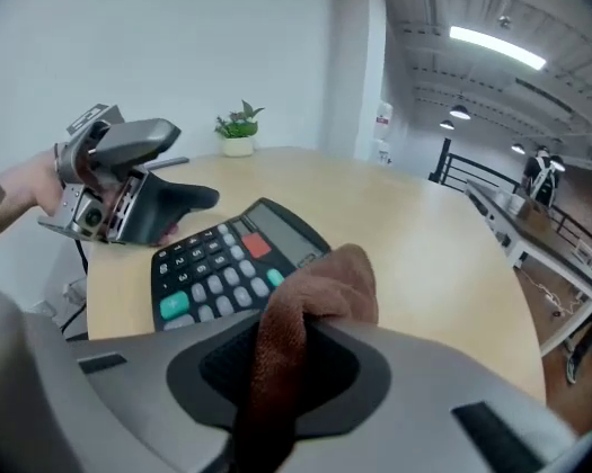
At which pixel can you see a calculator, and how far away, in centimetres?
=> x=220, y=265, 14.7 centimetres
Give the pixel coordinates of a brown cloth.
=> x=314, y=295
Looking at this photo, what's the depth of the spot at x=220, y=243?
=> approx. 16.6 centimetres
I need the actual distance from the spot at x=227, y=269 to the spot at x=215, y=153, not the on-screen one.
=> approx. 72.9 centimetres
